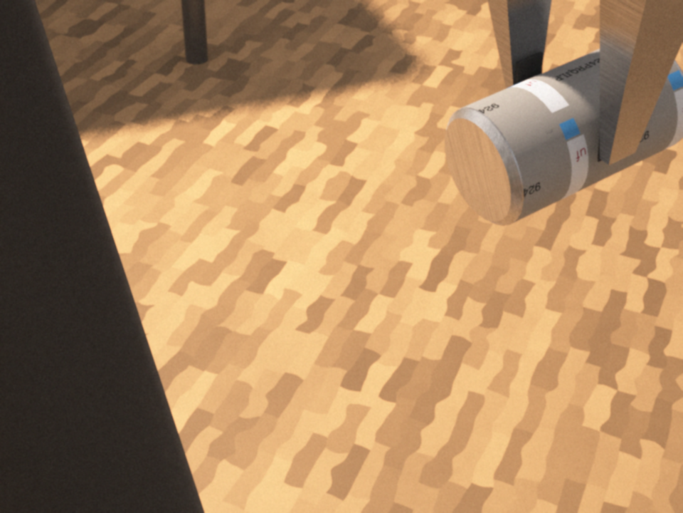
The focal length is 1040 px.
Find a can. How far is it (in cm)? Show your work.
Position in the image: (546, 140)
Endpoints: (543, 73), (594, 183)
Size in pixels = sqrt((594 - 543)**2 + (183 - 73)**2) = 121 px
Actual size ~ 6.4 cm
Depth = focal length * actual size / size in pixels = 1040 * 6.4 / 121 = 55.0 cm
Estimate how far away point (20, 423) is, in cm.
23.1
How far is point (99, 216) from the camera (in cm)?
22.9
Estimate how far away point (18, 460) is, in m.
0.24
